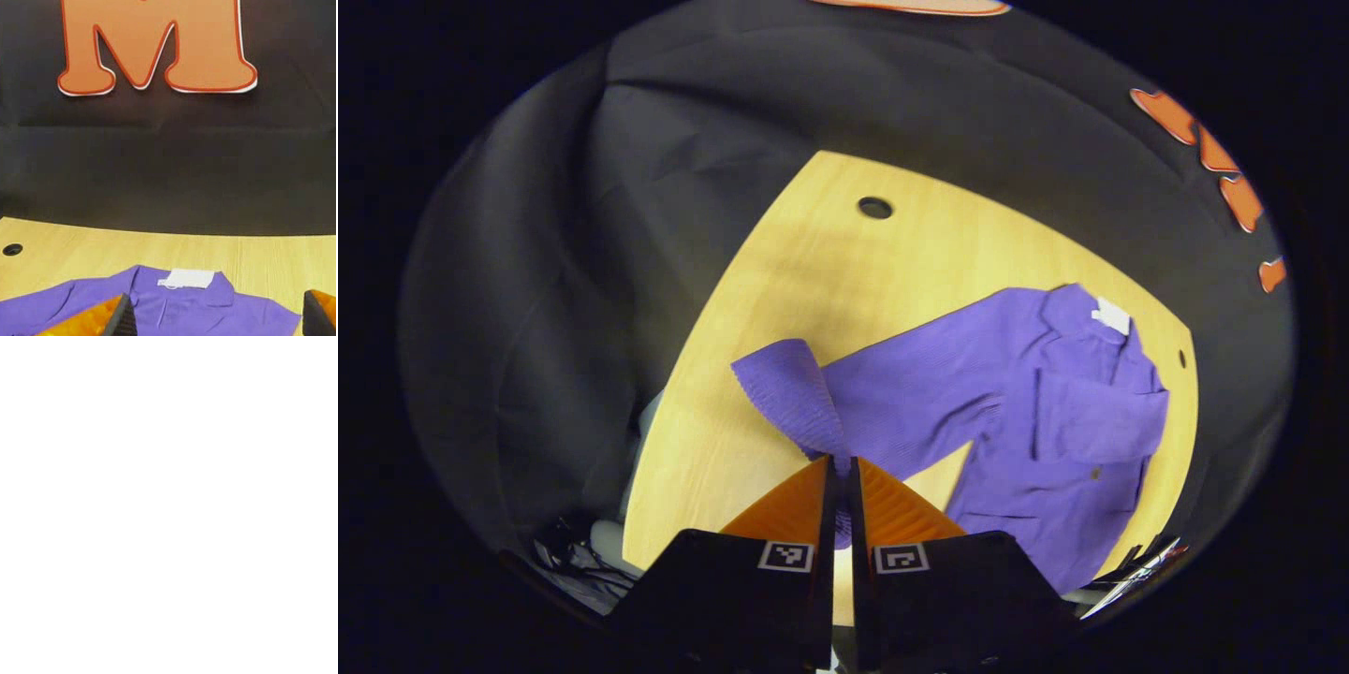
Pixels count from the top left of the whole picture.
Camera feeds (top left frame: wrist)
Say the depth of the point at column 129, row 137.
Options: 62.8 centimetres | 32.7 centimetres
62.8 centimetres
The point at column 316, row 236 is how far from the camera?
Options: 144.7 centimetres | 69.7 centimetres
69.7 centimetres
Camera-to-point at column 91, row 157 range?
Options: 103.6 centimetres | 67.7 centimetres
67.7 centimetres
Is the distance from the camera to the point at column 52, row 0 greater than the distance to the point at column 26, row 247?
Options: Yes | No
No
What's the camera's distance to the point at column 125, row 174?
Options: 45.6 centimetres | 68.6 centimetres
68.6 centimetres
